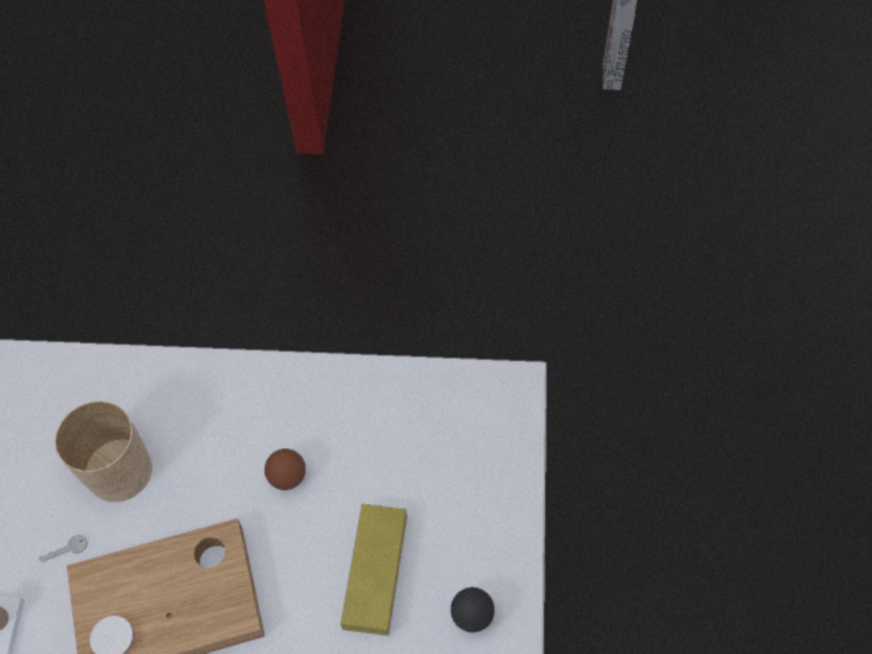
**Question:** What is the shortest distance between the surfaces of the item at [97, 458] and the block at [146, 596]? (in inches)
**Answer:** 2.4

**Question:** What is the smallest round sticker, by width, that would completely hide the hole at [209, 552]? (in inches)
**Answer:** 1.2

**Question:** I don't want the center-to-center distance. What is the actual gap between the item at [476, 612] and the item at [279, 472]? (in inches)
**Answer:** 7.7

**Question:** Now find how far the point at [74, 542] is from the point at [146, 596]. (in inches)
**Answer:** 4.3

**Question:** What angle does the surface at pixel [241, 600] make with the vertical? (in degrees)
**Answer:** 90

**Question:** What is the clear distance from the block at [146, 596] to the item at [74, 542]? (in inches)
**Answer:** 0.8

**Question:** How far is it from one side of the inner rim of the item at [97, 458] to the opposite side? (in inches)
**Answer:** 2.9

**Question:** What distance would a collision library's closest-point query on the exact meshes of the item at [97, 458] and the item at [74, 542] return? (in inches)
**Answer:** 1.6

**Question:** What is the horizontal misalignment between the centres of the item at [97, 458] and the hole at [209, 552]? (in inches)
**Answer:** 5.8

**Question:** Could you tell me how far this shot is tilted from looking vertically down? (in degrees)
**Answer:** 29

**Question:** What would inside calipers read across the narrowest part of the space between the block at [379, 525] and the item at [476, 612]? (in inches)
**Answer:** 2.2

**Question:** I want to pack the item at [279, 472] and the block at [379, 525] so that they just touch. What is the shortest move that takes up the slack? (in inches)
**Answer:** 2.6

